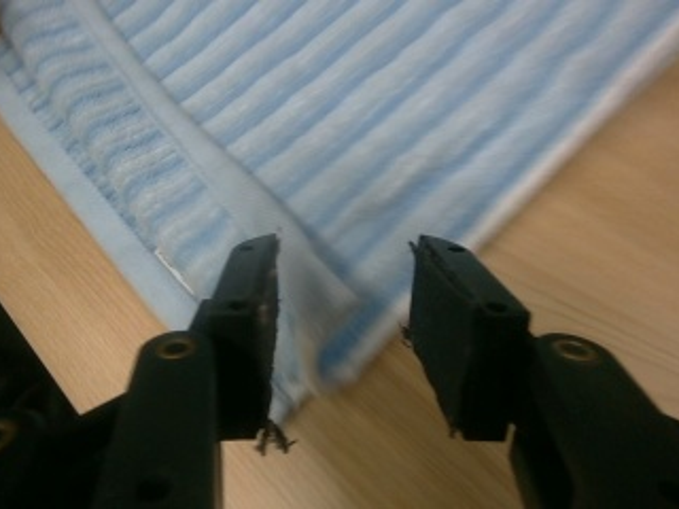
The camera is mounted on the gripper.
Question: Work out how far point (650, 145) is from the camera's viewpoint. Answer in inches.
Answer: Looks like 6.9 inches.

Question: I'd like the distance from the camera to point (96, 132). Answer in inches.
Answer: 7.4 inches, roughly.

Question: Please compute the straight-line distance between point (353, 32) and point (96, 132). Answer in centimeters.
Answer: ~12.0 centimeters

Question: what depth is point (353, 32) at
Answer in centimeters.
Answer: Its depth is about 20.2 centimeters.

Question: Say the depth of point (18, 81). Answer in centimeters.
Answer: Around 21.1 centimeters.

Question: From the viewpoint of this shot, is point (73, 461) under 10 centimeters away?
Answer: yes

